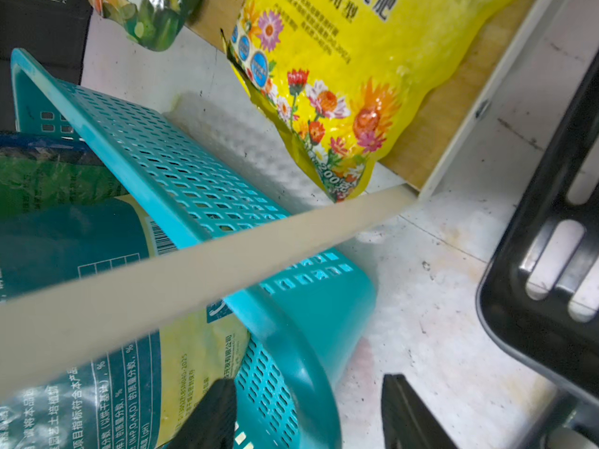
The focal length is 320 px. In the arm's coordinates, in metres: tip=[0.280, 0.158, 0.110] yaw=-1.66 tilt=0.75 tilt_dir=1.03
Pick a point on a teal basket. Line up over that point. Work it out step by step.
Teal basket: pixel (170, 166)
Where the gripper would land: (307, 394)
Error right in the picture ≈ -0.138 m
Error up in the picture ≈ 0.060 m
Picture right, in the arm's axes = (cos(yaw), sin(yaw)) = (cos(-1.66), sin(-1.66)) = (-0.089, -0.996)
Picture up, in the arm's axes = (-sin(yaw), cos(yaw)) = (0.996, -0.089)
Move = error right × picture right + error up × picture up = -0.138 × (-0.089, -0.996) + 0.060 × (0.996, -0.089) = (0.072, 0.132) m
Target = tip + move = (0.280, 0.158) + (0.072, 0.132) = (0.352, 0.290) m
Distance to move = √(0.072² + 0.132²) = 0.150 m
Already lined up (within 0.02 m)? 0.150 ≥ 0.02, so no
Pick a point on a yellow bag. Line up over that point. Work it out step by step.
Yellow bag: pixel (346, 32)
Where the gripper would land: (307, 394)
Error right in the picture ≈ -0.016 m (measured in the arm's xy plane; from this camera angle, the point appears right of the landing spot)
Error up in the picture ≈ 0.108 m
Picture right, in the arm's axes = (cos(yaw), sin(yaw)) = (cos(-1.66), sin(-1.66)) = (-0.089, -0.996)
Picture up, in the arm's axes = (-sin(yaw), cos(yaw)) = (0.996, -0.089)
Move = error right × picture right + error up × picture up = -0.016 × (-0.089, -0.996) + 0.108 × (0.996, -0.089) = (0.109, 0.006) m
Target = tip + move = (0.280, 0.158) + (0.109, 0.006) = (0.389, 0.164) m
Distance to move = √(0.109² + 0.006²) = 0.109 m
Already lined up (within 0.02 m)? 0.109 ≥ 0.02, so no
